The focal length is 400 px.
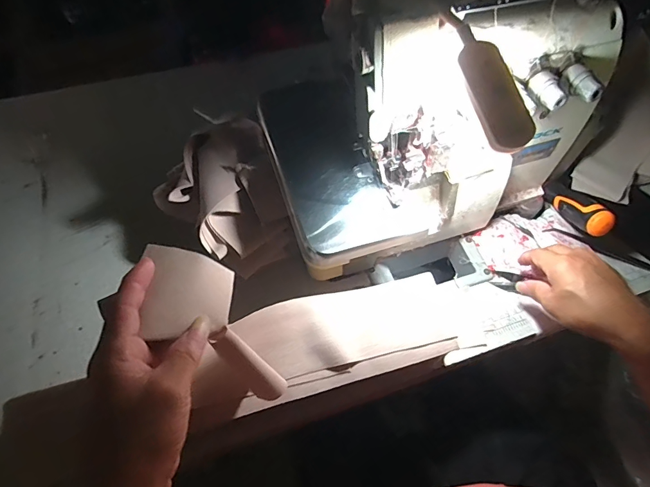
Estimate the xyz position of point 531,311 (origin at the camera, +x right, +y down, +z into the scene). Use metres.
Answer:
(0.229, 0.076, 0.431)

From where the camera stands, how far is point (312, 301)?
0.361m

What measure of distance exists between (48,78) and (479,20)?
200.0 centimetres

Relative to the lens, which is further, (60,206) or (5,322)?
(60,206)

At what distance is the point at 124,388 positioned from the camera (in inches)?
8.57

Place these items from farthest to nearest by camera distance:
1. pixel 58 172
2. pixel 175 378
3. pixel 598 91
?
pixel 58 172
pixel 598 91
pixel 175 378

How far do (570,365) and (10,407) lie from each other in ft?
2.243

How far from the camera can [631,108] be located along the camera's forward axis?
48.1 centimetres

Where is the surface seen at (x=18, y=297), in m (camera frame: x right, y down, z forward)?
(-0.318, 0.058, 0.434)

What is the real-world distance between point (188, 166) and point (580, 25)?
14.92 inches

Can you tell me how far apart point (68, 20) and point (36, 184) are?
148.1 cm

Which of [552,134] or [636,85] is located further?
[636,85]

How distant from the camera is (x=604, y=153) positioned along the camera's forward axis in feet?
1.625

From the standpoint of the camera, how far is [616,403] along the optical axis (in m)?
0.401

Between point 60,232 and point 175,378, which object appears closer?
point 175,378

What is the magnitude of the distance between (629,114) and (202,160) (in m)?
0.508

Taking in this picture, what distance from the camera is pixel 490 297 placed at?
443 mm

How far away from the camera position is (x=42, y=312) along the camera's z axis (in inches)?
16.83

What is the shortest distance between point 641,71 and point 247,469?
0.687 m

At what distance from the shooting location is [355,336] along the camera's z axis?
35.8 centimetres

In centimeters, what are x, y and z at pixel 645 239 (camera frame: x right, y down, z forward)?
(40.9, -0.5, 49.4)

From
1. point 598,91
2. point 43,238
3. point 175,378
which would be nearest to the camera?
point 175,378

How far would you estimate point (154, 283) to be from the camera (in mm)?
270
